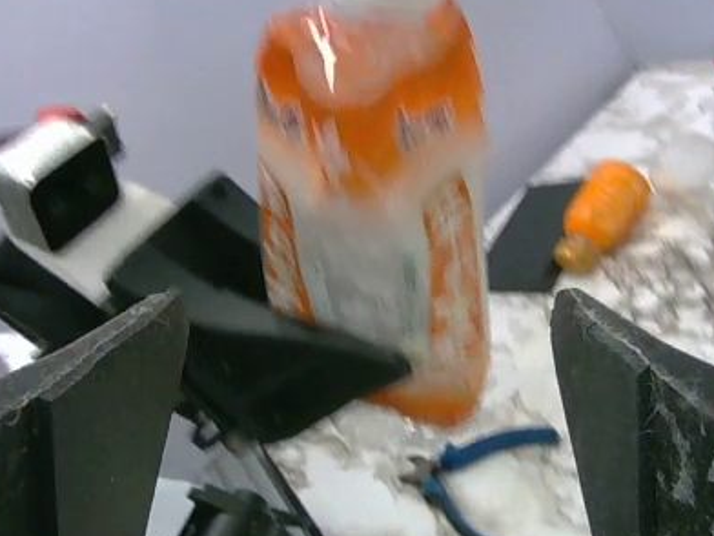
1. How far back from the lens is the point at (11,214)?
11.4 inches.
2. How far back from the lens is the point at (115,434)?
4.6 inches.
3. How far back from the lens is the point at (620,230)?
27.8 inches.
